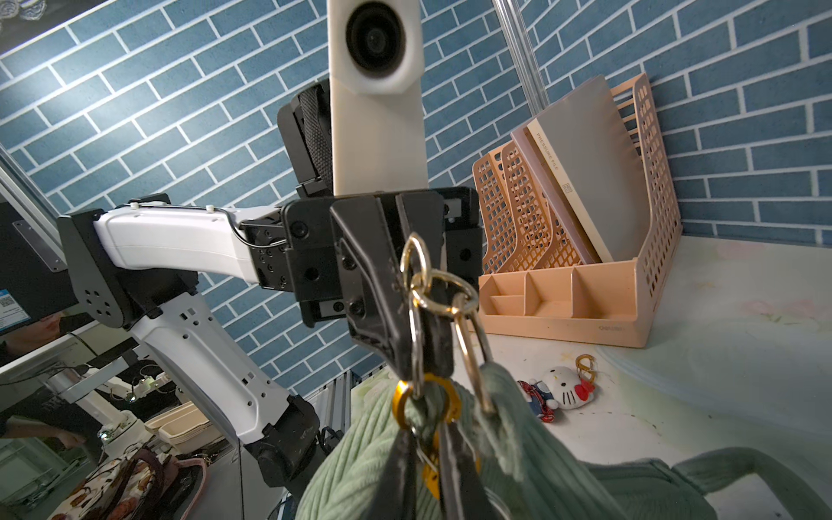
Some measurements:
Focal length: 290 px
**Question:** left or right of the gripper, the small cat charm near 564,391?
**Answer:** right

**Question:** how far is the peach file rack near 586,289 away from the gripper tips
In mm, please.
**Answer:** 432

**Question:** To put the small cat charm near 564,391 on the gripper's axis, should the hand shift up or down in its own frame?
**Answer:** down

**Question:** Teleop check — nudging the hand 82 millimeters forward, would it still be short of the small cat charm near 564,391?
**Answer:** yes

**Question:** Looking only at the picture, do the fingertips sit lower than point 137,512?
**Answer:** no

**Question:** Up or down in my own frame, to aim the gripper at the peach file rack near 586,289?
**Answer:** down

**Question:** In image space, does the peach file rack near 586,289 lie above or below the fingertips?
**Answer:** above

